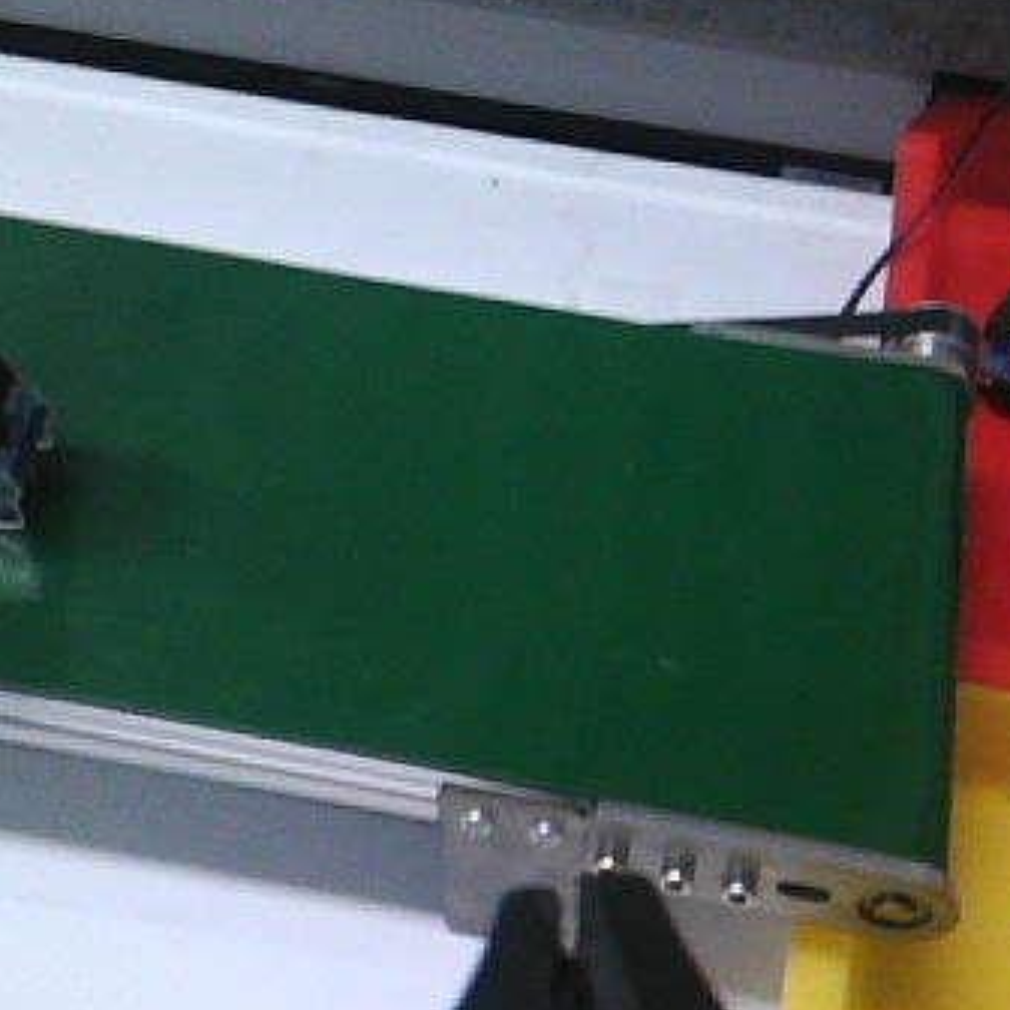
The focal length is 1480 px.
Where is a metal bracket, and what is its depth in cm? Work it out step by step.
Pixel: (509, 840)
Endpoints: (445, 859), (923, 862)
Span in pixels = sqrt((923 - 445)^2 + (862 - 859)^2) = 478 px
Actual span: about 10.8 cm
Depth = focal length * actual span / span in pixels = 1480 * 10.8 / 478 = 33.4 cm
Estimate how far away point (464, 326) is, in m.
0.41
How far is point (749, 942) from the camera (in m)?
0.38
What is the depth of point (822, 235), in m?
0.54
